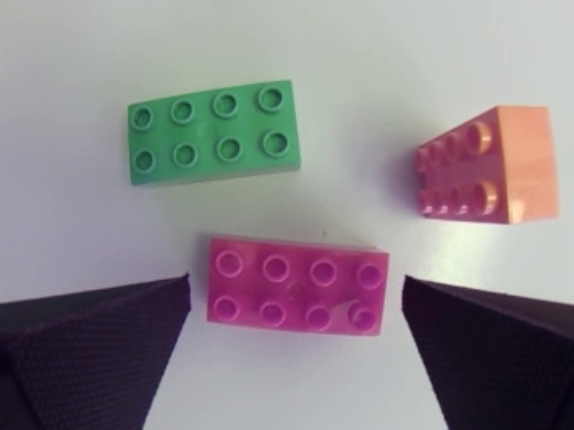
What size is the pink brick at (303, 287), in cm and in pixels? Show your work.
Physical size ~ 6.3 cm
Endpoints: (207, 279), (384, 295)
Size in the image = sqrt((384 - 207)**2 + (295 - 279)**2) = 178 px
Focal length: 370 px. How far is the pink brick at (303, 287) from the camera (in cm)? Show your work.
Distance from the camera = focal length * physical size / size in the image = 370 * 6.3 / 178 = 13.1 cm
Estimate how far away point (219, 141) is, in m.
0.123
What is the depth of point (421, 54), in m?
0.149
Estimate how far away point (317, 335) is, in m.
0.143
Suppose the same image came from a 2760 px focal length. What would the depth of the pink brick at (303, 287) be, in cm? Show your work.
Distance from the camera = focal length * physical size / size in the image = 2760 * 6.3 / 178 = 97.7 cm
